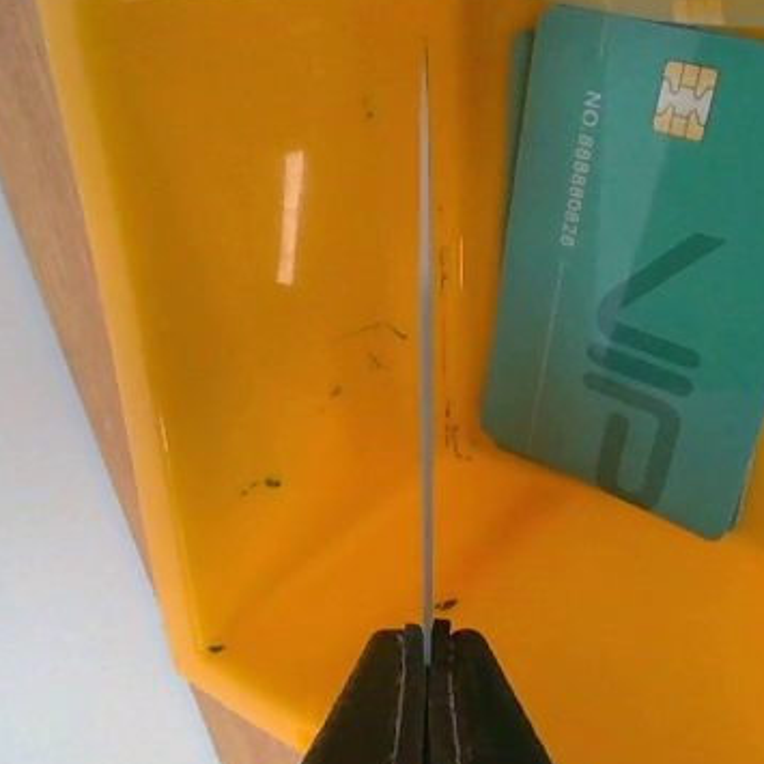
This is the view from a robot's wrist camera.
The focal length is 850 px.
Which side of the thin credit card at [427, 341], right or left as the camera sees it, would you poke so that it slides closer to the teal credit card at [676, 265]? left
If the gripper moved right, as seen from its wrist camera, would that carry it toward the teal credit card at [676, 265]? yes
